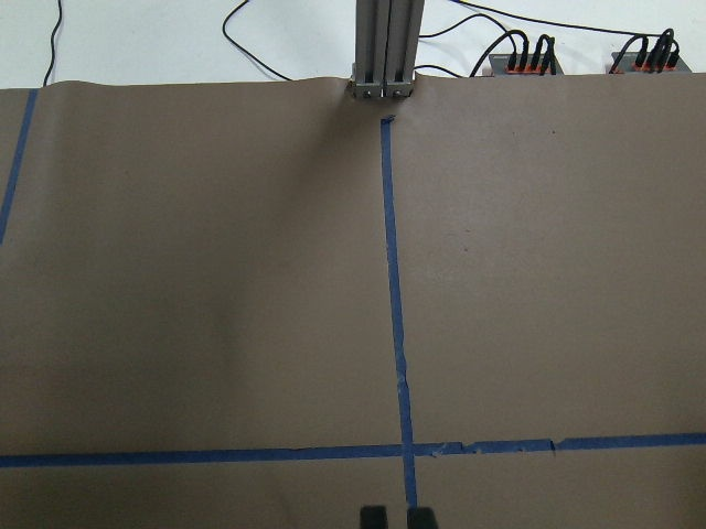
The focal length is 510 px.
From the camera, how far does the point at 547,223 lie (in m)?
0.524

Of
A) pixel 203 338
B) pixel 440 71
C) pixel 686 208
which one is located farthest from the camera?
pixel 440 71

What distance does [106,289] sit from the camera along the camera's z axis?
0.498 metres

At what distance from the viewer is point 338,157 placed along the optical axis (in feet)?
1.809

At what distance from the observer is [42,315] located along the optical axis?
0.488 meters

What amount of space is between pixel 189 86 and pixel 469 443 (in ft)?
1.588

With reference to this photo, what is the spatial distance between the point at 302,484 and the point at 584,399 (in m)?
0.261

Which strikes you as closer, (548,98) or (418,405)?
(418,405)

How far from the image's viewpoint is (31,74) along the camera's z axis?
28.46 inches

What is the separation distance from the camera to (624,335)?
48.2 centimetres

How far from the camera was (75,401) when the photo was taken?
1.509 feet

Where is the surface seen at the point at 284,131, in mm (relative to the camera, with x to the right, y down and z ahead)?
(-78, -145, 563)

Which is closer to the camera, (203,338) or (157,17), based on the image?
(203,338)

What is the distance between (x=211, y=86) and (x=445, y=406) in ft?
1.417

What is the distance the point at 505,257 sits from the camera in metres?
0.510

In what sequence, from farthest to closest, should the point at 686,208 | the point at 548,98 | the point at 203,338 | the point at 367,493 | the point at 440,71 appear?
1. the point at 440,71
2. the point at 548,98
3. the point at 686,208
4. the point at 203,338
5. the point at 367,493

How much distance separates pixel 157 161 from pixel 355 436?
353 millimetres

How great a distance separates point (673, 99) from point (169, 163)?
1.866 ft

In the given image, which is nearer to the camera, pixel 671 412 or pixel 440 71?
pixel 671 412

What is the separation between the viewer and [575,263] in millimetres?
508

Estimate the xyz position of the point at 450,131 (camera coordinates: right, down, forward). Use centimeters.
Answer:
(10.6, -14.5, 56.3)

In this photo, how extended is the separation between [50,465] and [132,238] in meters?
0.218

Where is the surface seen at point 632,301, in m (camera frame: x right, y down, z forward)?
(0.270, 0.037, 0.494)
